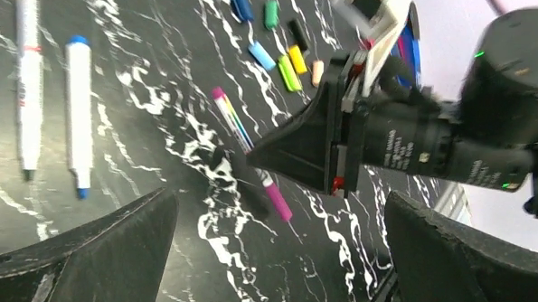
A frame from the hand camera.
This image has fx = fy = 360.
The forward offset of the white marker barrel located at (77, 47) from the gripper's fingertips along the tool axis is 128 mm.
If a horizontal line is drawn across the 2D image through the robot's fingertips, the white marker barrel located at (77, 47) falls above it.
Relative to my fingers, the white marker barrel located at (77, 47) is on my left.
